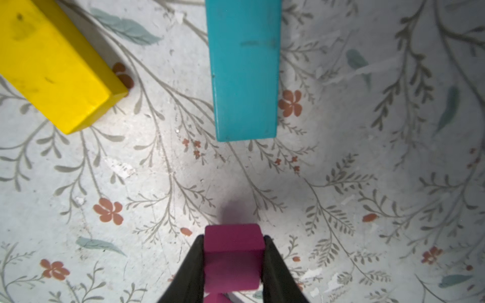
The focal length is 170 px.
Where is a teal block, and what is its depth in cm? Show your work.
Position in the image: (243, 22)
Edge pixels: (211, 70), (278, 70)
Apparent size = 278 - 211 = 67 px
Actual size ≈ 2.8 cm
Distance from the camera = focal length * actual size / apparent size = 170 * 2.8 / 67 = 7.1 cm
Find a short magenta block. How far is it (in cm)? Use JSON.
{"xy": [235, 245], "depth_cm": 8.4}
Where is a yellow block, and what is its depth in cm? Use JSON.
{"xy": [53, 66], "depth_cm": 6.5}
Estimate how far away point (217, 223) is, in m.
0.114
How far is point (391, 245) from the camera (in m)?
0.135
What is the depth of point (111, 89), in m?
0.071
